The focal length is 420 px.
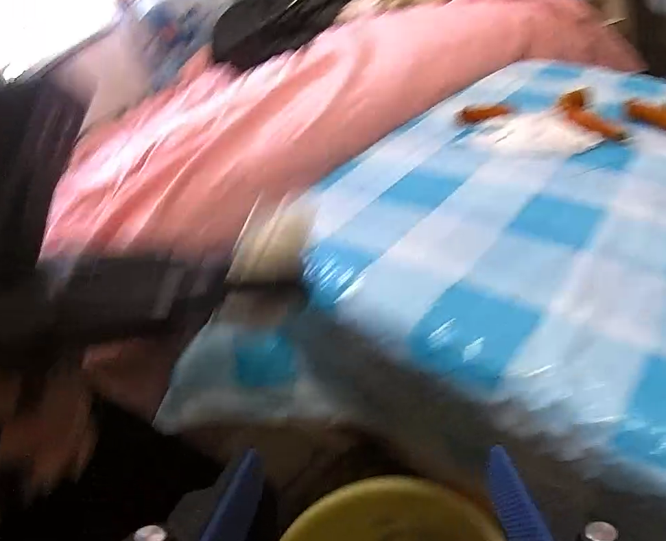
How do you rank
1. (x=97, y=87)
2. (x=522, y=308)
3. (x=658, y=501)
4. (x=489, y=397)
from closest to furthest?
(x=658, y=501) → (x=489, y=397) → (x=522, y=308) → (x=97, y=87)

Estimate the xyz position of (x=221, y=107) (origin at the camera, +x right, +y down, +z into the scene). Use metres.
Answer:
(-0.195, -0.287, 0.676)

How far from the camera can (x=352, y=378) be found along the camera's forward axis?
304mm

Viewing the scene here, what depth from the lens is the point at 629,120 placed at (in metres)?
0.33

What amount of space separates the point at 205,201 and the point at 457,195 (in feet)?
0.74

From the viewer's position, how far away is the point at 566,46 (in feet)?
2.05

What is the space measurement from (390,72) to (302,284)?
0.42 meters

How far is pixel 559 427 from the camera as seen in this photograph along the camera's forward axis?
15.0cm

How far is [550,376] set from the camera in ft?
0.55

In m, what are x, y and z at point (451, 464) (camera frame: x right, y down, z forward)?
(0.081, 0.132, 0.260)

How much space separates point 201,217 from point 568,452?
0.34m

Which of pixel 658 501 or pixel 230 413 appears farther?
pixel 230 413

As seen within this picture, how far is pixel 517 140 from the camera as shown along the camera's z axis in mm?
346

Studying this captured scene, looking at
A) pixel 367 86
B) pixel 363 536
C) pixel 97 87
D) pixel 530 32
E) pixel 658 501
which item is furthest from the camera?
pixel 97 87

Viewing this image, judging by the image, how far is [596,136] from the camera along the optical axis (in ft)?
1.04

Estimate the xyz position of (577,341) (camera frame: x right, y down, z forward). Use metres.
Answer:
(0.117, 0.030, 0.175)

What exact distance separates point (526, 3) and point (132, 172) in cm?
80.3

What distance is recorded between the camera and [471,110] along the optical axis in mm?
401

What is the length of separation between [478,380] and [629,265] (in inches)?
4.68

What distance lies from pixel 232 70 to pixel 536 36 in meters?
0.83

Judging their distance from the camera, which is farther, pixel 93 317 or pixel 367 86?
pixel 367 86

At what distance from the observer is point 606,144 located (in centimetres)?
31.0

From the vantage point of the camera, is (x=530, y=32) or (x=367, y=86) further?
(x=530, y=32)
